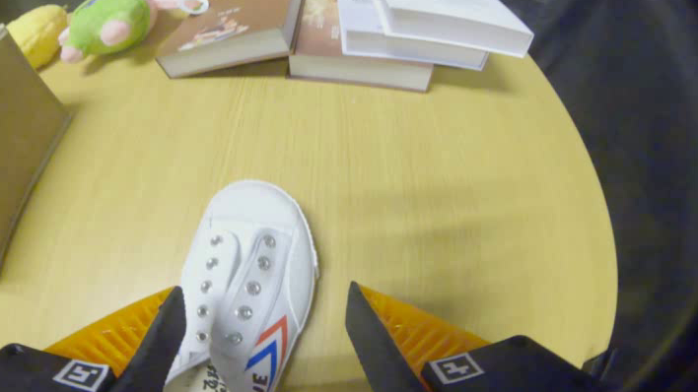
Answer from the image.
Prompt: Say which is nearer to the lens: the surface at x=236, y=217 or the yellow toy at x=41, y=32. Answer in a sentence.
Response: Pretty sure it's the surface at x=236, y=217.

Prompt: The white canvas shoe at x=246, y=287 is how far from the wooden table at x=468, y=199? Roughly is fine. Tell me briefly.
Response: Approximately 22cm.

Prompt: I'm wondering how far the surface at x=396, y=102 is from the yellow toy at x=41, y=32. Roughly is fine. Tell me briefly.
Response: About 60cm, straight-line.

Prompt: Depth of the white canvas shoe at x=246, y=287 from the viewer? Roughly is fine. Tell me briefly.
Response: Close to 19cm.

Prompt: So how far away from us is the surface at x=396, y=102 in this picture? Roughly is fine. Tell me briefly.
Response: Somewhere near 34cm.

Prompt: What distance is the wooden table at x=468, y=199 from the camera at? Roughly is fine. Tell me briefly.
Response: Depth: 30cm.

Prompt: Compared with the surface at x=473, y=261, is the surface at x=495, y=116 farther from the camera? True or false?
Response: True

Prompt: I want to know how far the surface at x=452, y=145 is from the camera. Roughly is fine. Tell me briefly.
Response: 32cm from the camera.

